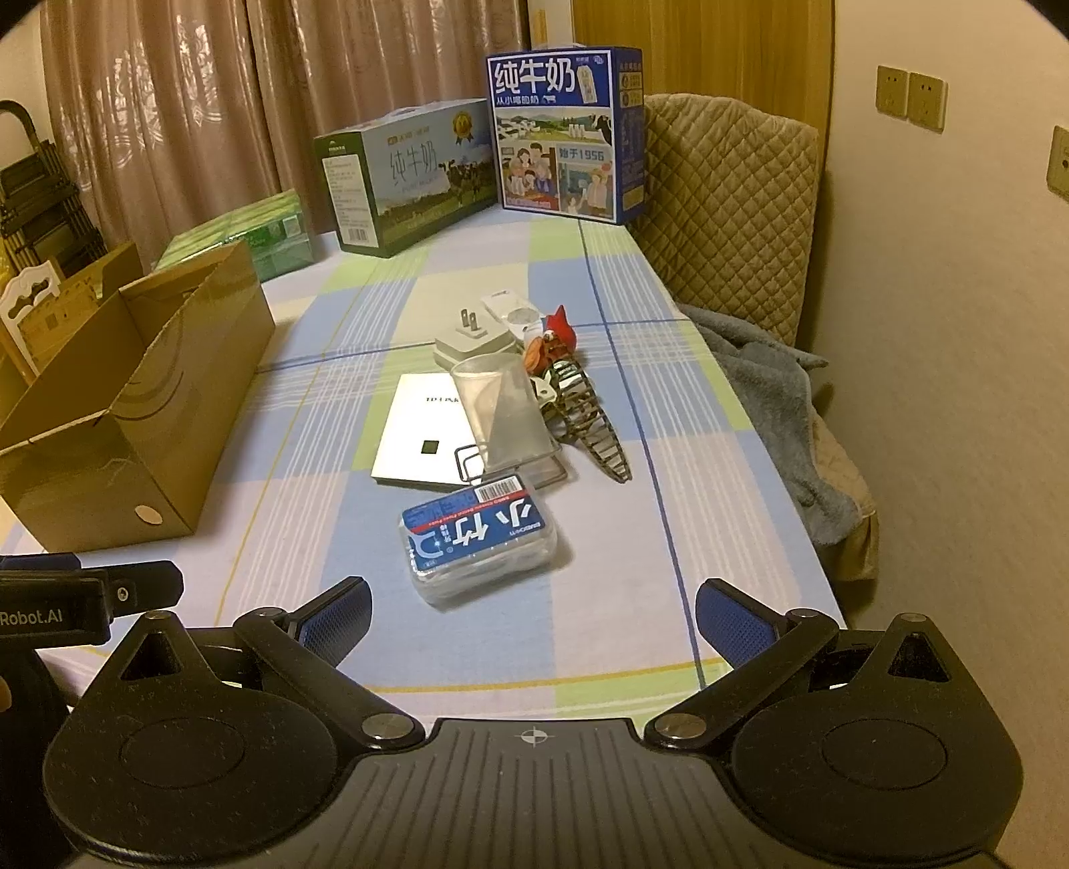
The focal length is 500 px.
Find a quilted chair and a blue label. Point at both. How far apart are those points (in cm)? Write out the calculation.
Quilted chair: pixel (729, 201), depth ≈ 74.2 cm
Blue label: pixel (482, 539), depth ≈ 27.3 cm
Difference in the image plane ≈ 62.0 cm
Depth difference = 74.2 - 27.3 = 46.9 cm
Distance = sqrt(difference in the image plane^2 + depth difference^2) = sqrt(62.0^2 + 46.9^2) = 77.7 cm
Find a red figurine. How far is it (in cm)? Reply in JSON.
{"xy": [560, 329], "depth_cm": 41.1}
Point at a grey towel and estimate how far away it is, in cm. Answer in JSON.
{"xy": [769, 402], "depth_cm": 75.2}
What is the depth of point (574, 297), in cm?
53.1
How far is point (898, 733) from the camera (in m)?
0.045
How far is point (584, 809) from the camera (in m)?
0.043
